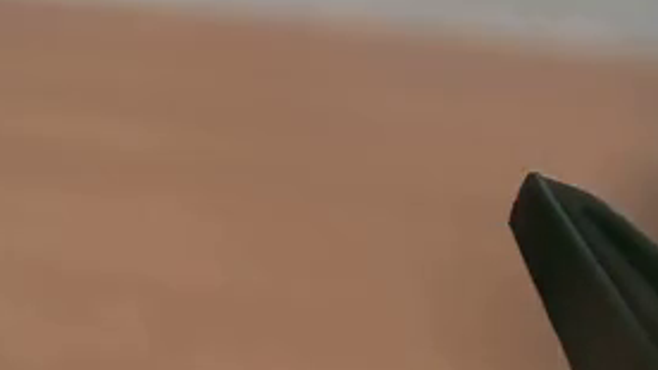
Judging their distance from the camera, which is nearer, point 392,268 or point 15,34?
point 392,268

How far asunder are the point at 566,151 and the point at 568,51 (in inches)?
6.75

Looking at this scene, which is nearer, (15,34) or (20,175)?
(20,175)

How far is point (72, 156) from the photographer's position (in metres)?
0.517

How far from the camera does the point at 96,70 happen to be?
2.025 feet

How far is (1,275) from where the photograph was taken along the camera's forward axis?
1.356 ft

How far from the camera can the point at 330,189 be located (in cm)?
52.3

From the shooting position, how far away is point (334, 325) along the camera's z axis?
42.1cm

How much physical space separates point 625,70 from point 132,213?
1.500 feet

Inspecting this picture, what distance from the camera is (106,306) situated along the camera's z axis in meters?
0.407

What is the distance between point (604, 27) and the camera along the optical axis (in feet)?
2.668

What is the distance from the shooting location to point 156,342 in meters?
0.392

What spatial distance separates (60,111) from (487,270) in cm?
31.9

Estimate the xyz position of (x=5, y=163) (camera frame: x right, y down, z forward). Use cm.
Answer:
(-21.8, -1.6, 50.0)

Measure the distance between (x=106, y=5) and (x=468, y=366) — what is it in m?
0.489

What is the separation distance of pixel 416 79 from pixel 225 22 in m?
0.181

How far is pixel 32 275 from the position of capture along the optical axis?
1.368 ft

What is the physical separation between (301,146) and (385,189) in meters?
0.070

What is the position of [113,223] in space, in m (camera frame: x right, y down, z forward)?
(-0.133, 0.023, 0.464)

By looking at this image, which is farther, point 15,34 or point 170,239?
point 15,34

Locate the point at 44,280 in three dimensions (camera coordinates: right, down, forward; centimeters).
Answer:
(-16.1, 5.3, 41.7)
